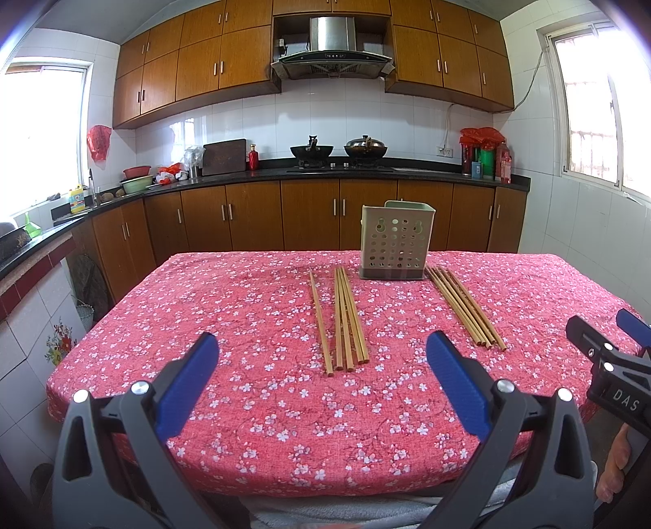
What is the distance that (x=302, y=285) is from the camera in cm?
45.8

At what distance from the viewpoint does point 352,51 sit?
48.20 inches

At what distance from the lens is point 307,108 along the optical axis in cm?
181.0

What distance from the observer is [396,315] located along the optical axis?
1.202 ft

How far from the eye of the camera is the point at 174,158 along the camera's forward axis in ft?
6.443

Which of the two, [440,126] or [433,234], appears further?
[440,126]

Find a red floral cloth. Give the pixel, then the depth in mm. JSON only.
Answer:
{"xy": [252, 309], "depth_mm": 382}

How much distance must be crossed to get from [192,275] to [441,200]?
62.80 inches

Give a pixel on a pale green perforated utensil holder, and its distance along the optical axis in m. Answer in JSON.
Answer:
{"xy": [396, 244], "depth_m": 0.446}

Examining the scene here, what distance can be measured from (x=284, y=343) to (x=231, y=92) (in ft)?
6.660

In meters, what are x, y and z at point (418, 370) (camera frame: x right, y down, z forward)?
(0.112, 0.124, 0.264)

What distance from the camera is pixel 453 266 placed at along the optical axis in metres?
0.530

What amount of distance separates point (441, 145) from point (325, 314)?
218.1 centimetres

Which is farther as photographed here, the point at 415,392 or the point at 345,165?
the point at 345,165

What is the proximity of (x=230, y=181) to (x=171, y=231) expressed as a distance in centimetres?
64.9

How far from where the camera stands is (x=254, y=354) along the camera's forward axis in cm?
29.3

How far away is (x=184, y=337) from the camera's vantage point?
311mm

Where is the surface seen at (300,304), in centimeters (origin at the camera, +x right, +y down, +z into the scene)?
(-3.7, 6.3, 40.0)

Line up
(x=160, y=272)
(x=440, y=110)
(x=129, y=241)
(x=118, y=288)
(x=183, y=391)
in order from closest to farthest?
(x=183, y=391), (x=160, y=272), (x=118, y=288), (x=129, y=241), (x=440, y=110)
